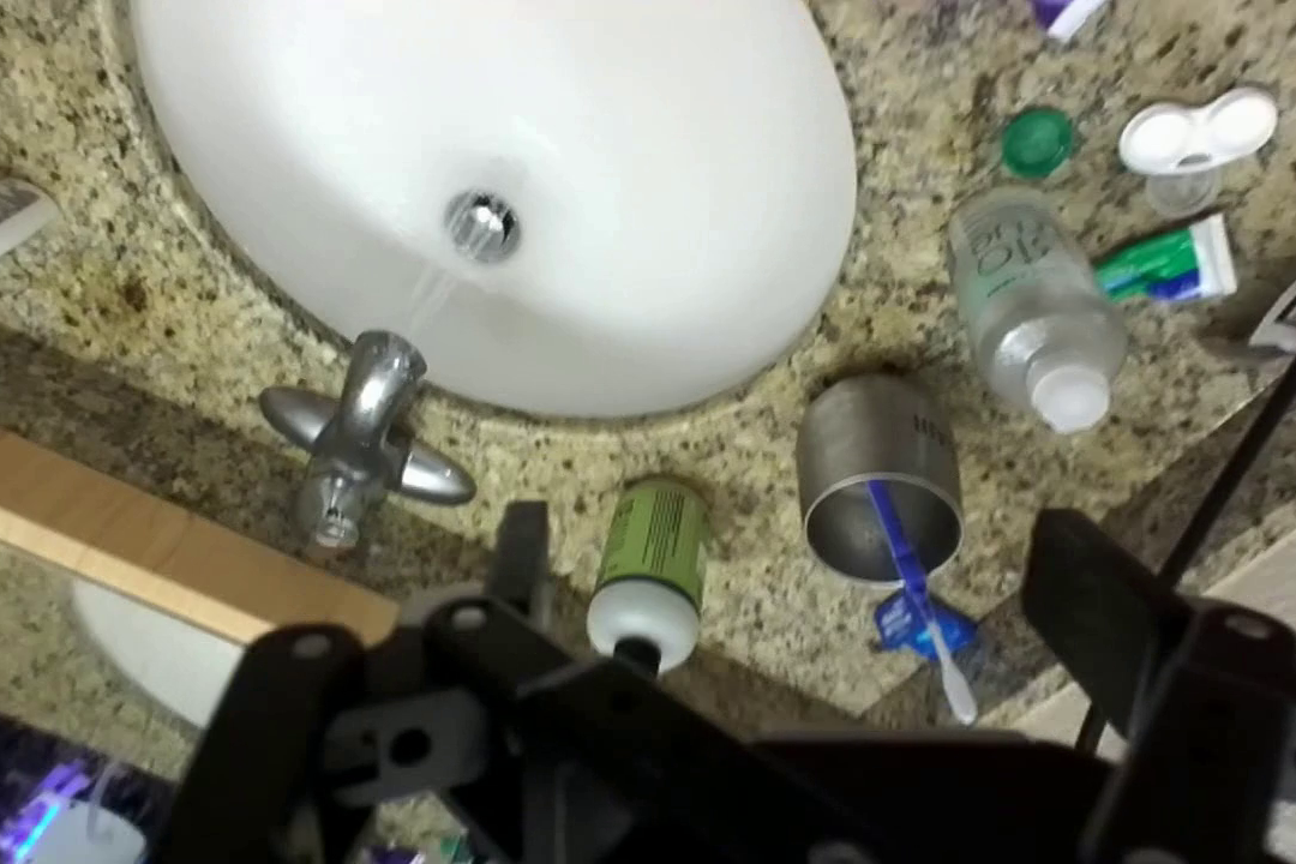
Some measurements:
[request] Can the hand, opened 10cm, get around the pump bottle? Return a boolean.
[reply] True
